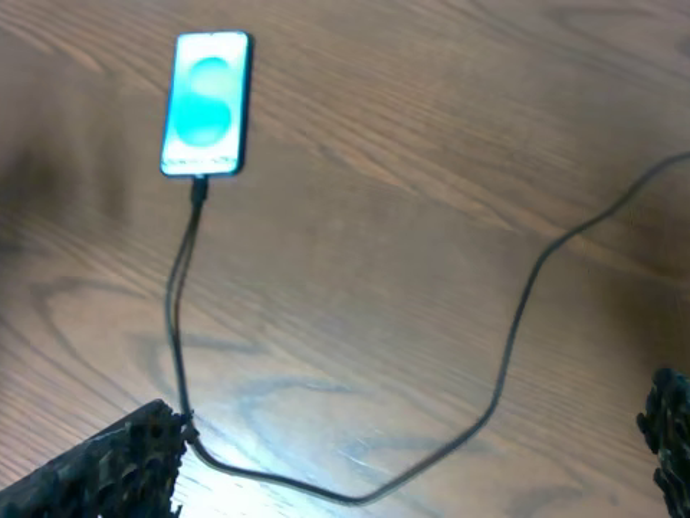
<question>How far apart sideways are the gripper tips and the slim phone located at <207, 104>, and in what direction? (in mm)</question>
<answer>181 mm left</answer>
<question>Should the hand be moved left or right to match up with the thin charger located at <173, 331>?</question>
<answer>left</answer>
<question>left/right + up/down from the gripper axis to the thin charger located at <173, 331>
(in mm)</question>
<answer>190 mm left, 152 mm down</answer>
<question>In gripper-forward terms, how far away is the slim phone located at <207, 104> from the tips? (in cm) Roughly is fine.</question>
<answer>39 cm</answer>
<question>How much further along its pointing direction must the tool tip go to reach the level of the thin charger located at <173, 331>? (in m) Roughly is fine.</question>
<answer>0.26 m</answer>
